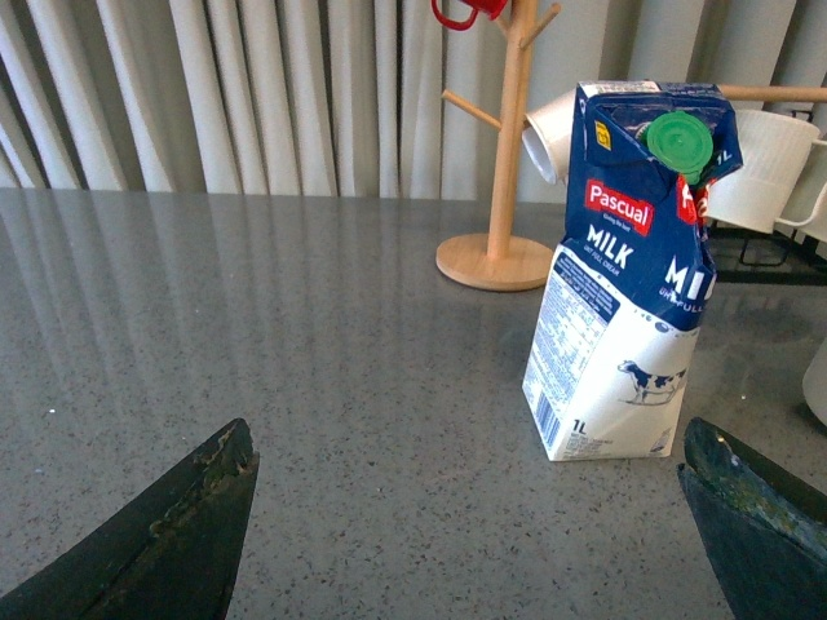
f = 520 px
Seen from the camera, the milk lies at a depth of 25.4 cm.
